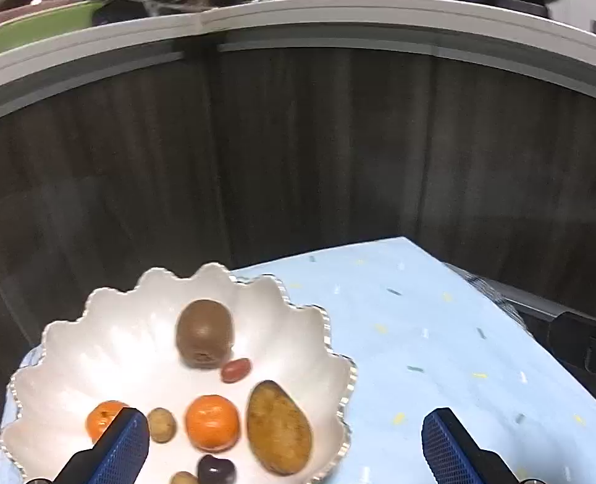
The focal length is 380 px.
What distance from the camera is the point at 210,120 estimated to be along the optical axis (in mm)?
653

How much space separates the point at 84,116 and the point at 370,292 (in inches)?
17.20

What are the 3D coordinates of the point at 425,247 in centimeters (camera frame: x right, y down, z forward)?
(19.5, 0.5, 56.1)

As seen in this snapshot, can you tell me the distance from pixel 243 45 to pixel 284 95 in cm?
11.0

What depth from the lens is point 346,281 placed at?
1.493ft

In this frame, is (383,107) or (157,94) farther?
(157,94)

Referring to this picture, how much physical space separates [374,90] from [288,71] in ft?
0.444

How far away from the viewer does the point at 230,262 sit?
0.814 m

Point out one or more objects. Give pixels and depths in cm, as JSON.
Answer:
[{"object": "white counter", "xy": [352, 13], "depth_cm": 42.6}, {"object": "brown oval fruit", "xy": [279, 436], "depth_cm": 23.3}, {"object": "light blue cloth", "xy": [414, 334], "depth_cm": 37.6}, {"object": "red grape tomato", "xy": [236, 371], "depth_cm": 32.1}, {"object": "white scalloped bowl", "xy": [92, 358], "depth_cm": 31.5}, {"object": "kiwi", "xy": [204, 332], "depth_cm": 32.0}]

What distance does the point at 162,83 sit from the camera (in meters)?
0.539

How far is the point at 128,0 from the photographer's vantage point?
81.4cm

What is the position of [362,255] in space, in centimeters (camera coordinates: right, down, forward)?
(8.5, 1.6, 49.9)

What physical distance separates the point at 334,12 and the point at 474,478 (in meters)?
0.514

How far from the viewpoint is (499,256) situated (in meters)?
0.500

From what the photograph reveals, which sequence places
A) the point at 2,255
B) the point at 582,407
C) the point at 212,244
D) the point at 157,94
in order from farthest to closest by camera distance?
the point at 212,244 → the point at 157,94 → the point at 2,255 → the point at 582,407

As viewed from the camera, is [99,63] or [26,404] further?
[99,63]

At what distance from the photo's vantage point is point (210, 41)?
0.571 metres

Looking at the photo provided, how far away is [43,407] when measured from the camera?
249mm
